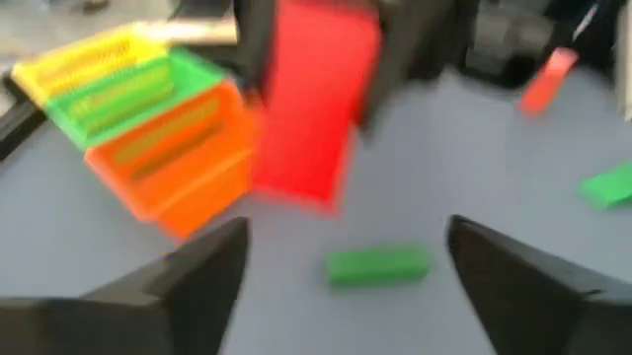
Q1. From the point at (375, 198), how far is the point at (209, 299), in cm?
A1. Approximately 23.1 cm.

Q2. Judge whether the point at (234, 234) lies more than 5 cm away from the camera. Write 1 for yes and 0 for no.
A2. 1

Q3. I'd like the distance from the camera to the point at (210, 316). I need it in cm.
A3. Roughly 8.0 cm.

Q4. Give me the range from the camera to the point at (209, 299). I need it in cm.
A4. The depth is 7.9 cm.

